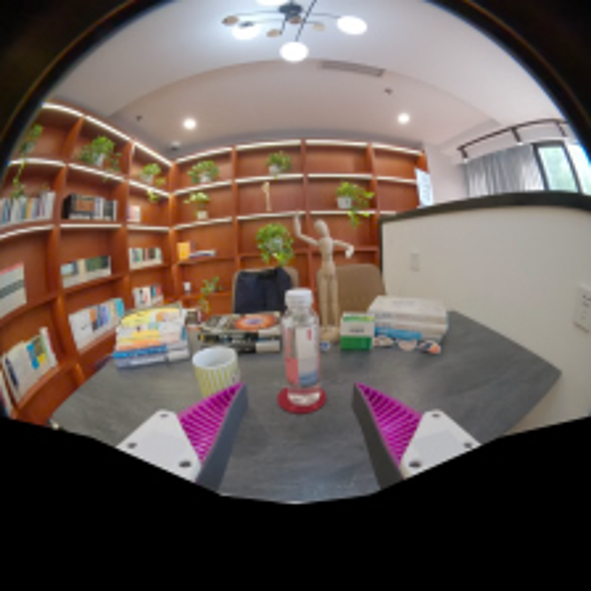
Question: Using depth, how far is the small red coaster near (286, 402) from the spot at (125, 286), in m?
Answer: Approximately 1.94 meters.

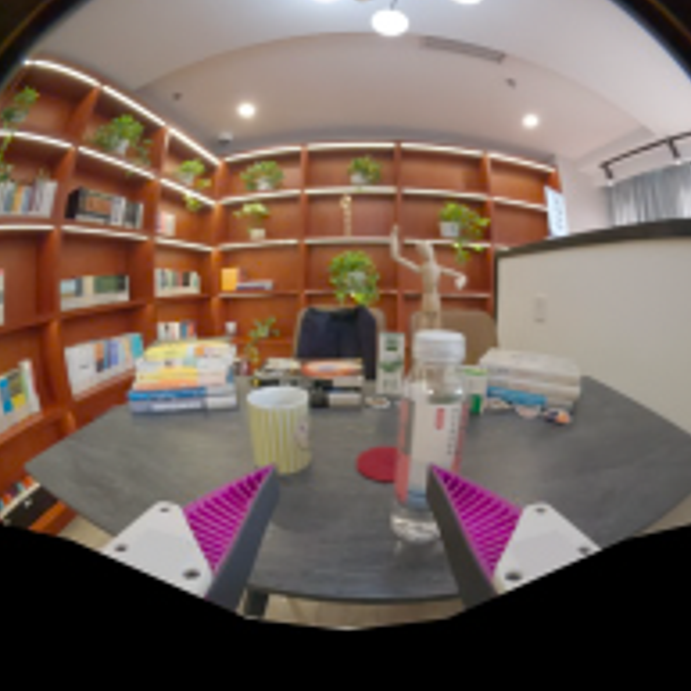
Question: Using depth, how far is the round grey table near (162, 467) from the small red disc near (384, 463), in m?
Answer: Approximately 0.31 meters.

